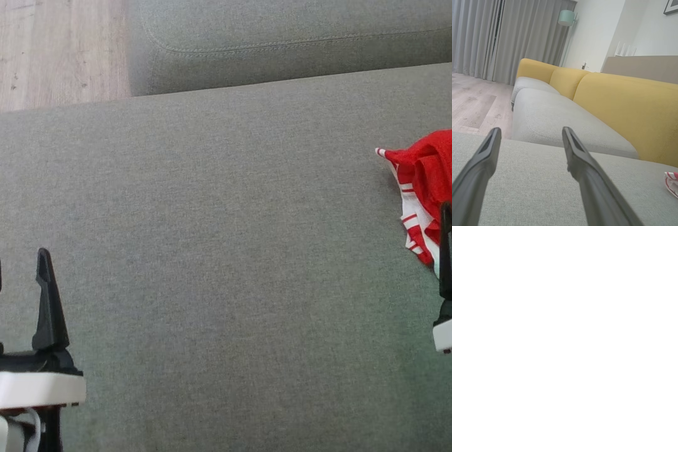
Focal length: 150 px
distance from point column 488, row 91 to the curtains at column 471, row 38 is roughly 1.5m
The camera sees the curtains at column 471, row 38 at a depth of 2.9m.
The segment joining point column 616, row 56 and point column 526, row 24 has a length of 2.3m.
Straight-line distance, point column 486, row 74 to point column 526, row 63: 1.2m.
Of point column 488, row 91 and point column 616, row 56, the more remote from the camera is point column 488, row 91.
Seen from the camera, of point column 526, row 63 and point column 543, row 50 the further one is point column 543, row 50.
